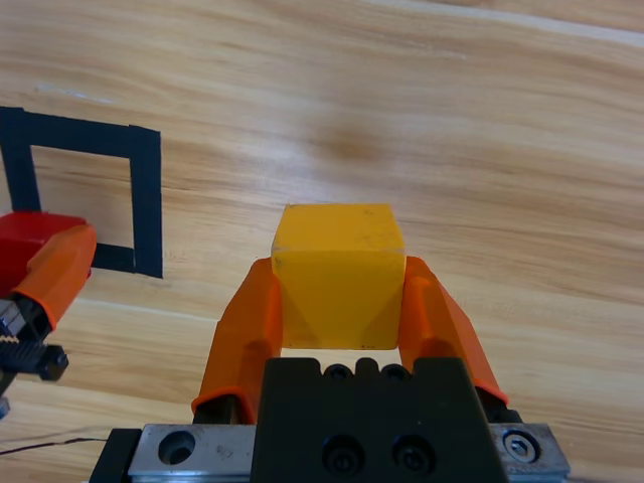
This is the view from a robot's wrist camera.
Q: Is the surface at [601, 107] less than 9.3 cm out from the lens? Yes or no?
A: No
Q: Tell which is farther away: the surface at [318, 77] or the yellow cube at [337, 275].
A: The surface at [318, 77]
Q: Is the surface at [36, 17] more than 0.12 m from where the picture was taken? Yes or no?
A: Yes
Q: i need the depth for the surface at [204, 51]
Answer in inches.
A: 8.5 in
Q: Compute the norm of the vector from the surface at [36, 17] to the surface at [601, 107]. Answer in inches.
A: 12.4 in
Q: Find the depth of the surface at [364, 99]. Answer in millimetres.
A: 223 mm
